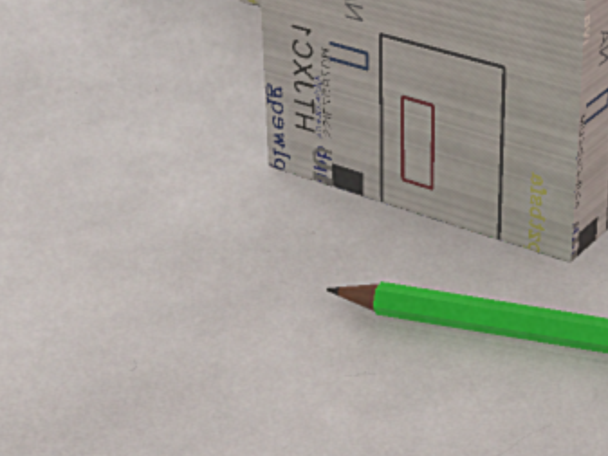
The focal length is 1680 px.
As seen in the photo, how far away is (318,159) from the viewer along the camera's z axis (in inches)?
19.58

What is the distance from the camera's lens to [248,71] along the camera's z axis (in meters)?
0.57

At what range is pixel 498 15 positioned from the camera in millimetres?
436

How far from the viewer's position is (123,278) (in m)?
0.46
